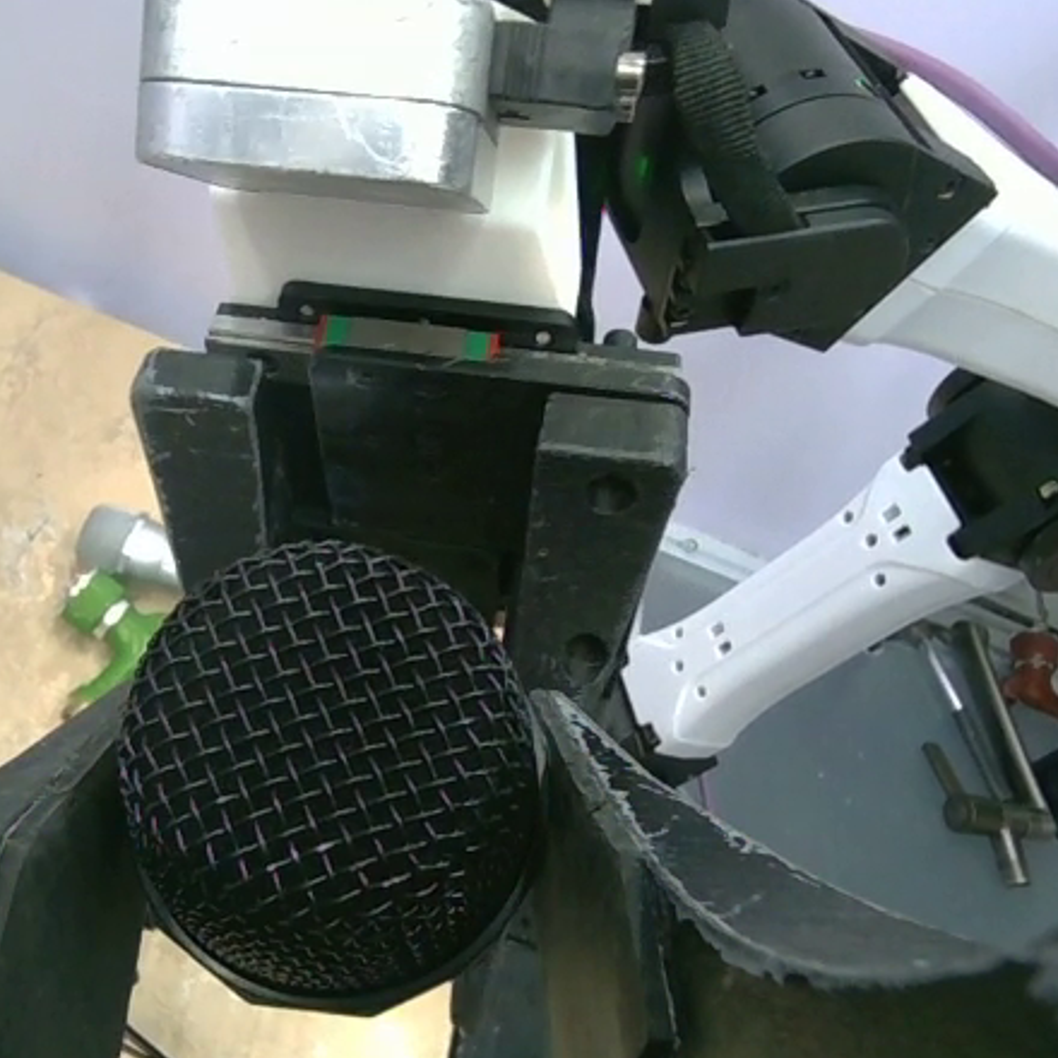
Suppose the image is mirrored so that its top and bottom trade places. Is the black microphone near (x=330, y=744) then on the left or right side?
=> left
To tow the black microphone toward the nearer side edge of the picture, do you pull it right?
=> no
